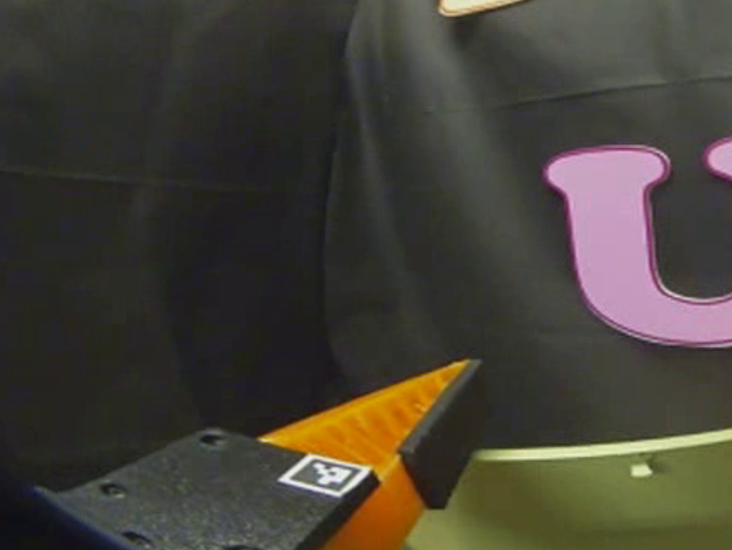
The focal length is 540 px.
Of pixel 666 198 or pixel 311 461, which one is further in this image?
pixel 666 198

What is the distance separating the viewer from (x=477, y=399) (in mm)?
154

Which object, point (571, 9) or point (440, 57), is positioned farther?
point (440, 57)

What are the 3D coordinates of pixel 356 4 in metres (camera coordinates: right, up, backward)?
(-0.053, 0.478, -0.759)

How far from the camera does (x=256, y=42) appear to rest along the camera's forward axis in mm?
654

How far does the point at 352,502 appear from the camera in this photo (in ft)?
0.287

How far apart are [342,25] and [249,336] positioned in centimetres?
53.2

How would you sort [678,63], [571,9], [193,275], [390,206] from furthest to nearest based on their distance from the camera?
[390,206] → [193,275] → [571,9] → [678,63]

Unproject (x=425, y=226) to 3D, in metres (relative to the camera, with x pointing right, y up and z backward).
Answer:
(0.082, 0.074, -0.703)

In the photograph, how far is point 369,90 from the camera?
74.9 centimetres

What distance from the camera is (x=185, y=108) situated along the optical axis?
60.4 centimetres

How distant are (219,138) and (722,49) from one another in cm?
61.0

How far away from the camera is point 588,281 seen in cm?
54.9

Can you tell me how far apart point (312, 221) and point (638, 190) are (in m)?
0.461

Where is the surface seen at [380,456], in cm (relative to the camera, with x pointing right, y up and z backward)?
(-0.1, -4.4, -10.9)

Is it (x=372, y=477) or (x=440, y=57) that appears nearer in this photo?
(x=372, y=477)

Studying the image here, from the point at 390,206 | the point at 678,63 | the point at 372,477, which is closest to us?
the point at 372,477

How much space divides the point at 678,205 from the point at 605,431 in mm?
337

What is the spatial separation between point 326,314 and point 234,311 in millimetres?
162

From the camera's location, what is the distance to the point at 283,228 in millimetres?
733

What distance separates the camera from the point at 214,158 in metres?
0.645

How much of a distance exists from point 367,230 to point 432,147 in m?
0.167

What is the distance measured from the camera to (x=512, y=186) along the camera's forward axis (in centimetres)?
59.9
